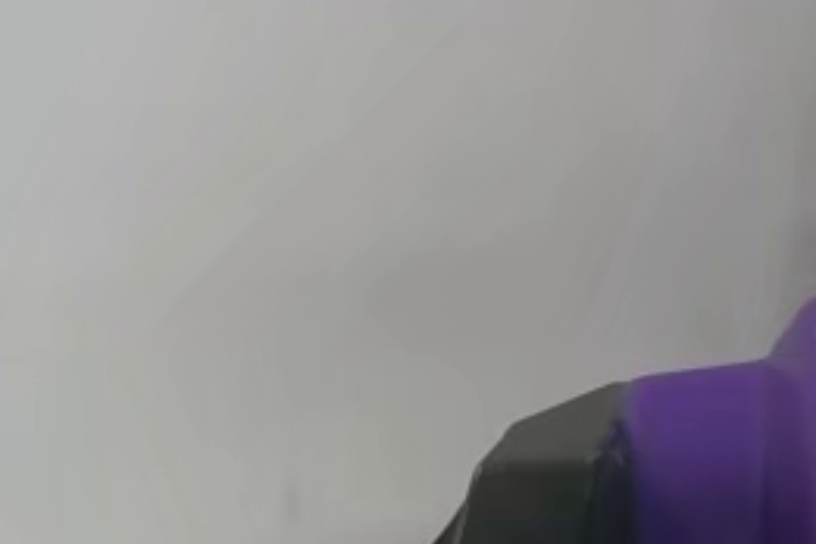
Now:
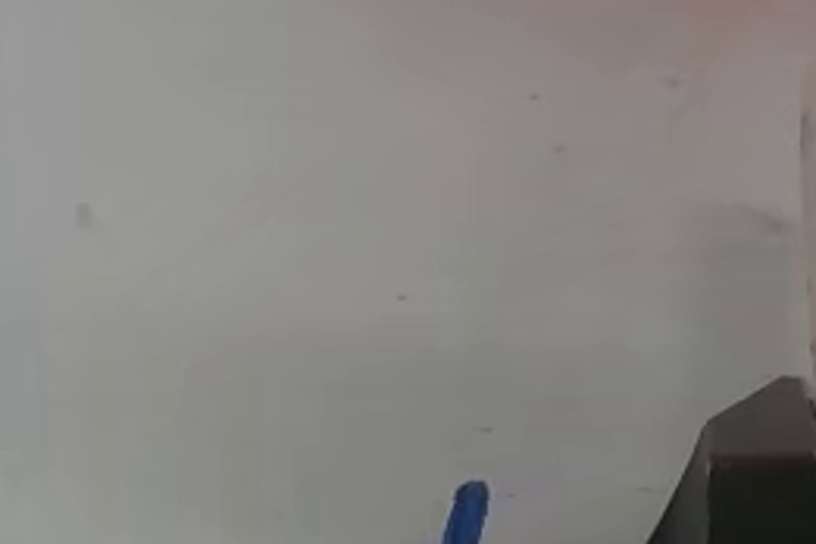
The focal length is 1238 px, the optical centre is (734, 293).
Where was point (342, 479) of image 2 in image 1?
out of view
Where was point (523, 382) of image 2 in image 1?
out of view
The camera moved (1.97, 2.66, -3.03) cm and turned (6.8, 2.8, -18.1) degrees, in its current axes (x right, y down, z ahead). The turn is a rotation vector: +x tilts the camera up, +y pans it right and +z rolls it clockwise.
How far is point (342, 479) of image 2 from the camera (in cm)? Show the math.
In image 1: out of view, so can't triangulate
Depth by eye ~ 11.8 cm
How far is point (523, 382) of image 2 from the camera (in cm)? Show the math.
In image 1: out of view, so can't triangulate
Depth by eye ~ 12.4 cm
